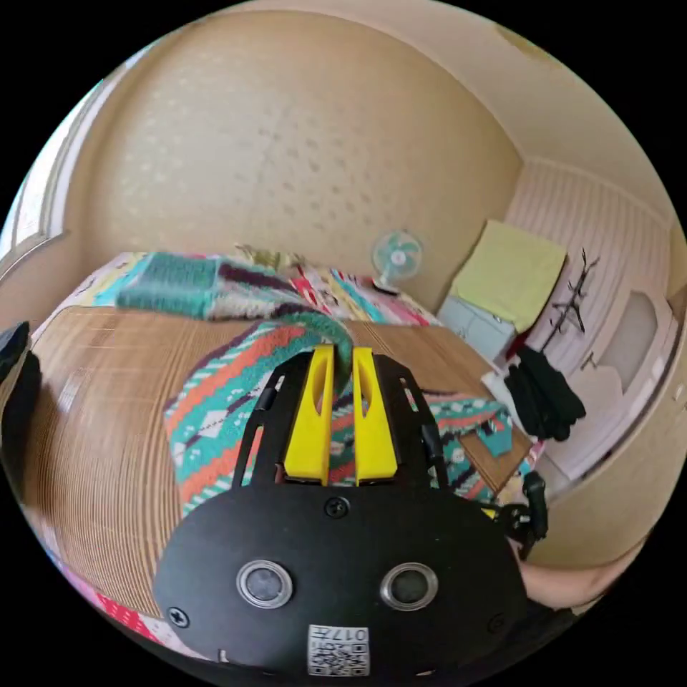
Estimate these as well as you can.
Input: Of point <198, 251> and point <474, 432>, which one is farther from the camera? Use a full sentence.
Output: Comparing point <198, 251> and point <474, 432>, the more distant object is point <198, 251>.
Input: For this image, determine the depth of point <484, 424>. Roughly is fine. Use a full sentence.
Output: Point <484, 424> lies at roughly 47 centimeters from the camera.
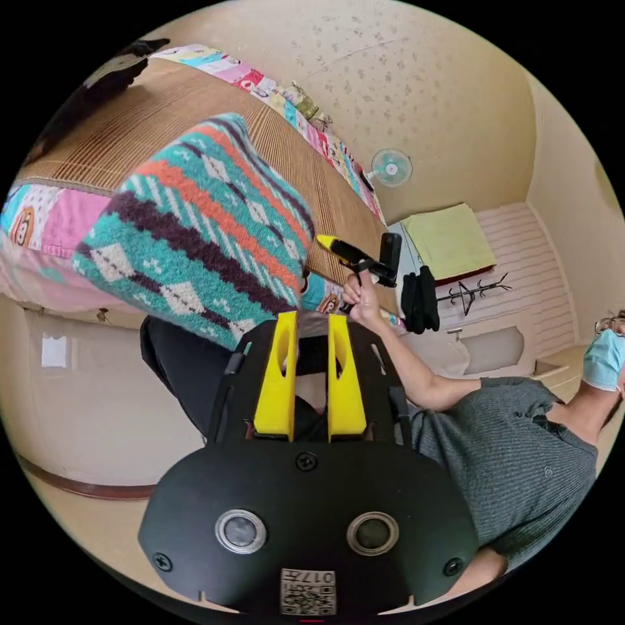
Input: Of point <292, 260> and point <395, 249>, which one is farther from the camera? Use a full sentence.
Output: Comparing point <292, 260> and point <395, 249>, the more distant object is point <395, 249>.
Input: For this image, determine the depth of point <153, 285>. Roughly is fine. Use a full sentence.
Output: Point <153, 285> lies at roughly 14 centimeters from the camera.
